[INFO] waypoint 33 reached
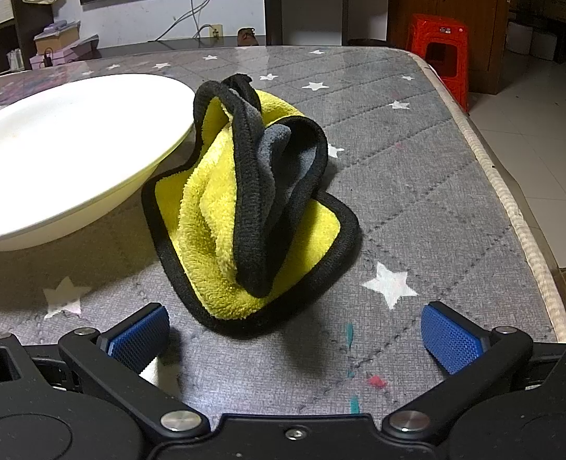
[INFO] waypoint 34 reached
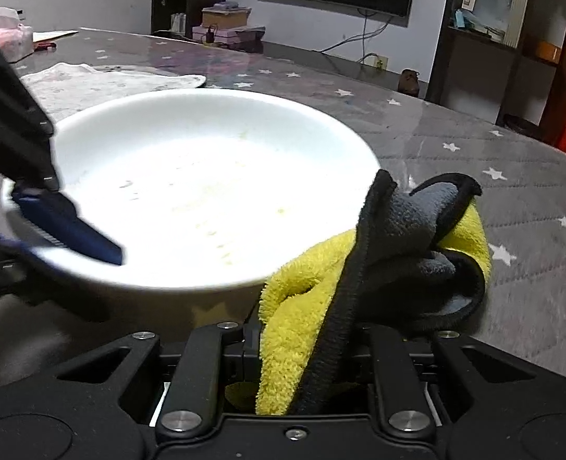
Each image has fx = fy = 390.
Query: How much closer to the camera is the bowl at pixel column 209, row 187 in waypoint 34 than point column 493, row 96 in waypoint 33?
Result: 72.4 inches.
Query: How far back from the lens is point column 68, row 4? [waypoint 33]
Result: Roughly 79.7 inches.
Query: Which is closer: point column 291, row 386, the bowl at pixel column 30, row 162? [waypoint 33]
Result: Point column 291, row 386.
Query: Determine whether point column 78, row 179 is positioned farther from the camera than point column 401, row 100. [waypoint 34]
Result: No.
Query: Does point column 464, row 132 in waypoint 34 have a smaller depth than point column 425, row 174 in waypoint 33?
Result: No.
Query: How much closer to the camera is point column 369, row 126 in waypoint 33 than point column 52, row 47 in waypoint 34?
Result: 13.1 inches.
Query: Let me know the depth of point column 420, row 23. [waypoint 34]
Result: Roughly 73.9 inches.
